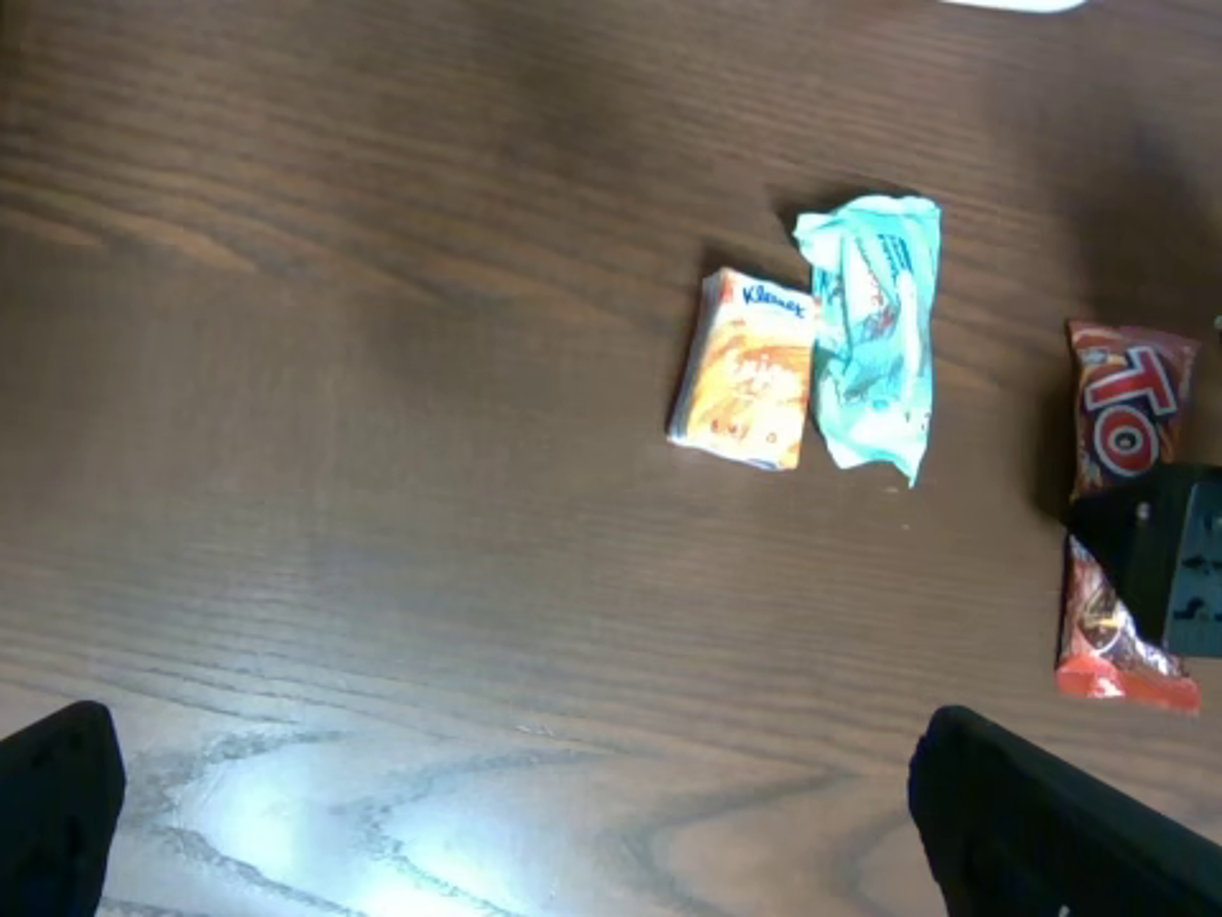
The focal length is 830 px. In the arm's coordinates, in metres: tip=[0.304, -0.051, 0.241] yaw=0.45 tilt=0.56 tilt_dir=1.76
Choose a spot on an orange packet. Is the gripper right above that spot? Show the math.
Orange packet: pixel (744, 393)
Spot straight below the gripper: (415, 591)
Offset right in the picture: about 0.128 m
Offset up in the picture: about 0.081 m
Picture right, in the arm's axes = (cos(yaw), sin(yaw)) = (cos(0.45), sin(0.45)) = (0.900, 0.435)
Picture up, in the arm's axes = (-sin(yaw), cos(yaw)) = (-0.435, 0.900)
Move = offset right * picture right + offset up * picture up = 0.128 * (0.900, 0.435) + 0.081 * (-0.435, 0.900) = (0.080, 0.129) m
Goal = tip + move = (0.304, -0.051) + (0.080, 0.129) = (0.384, 0.078) m
Length of the move = sqrt(0.080^2 + 0.129^2) = 0.152 m
Lined up (within 0.02 m)? 0.152 >= 0.02, so no
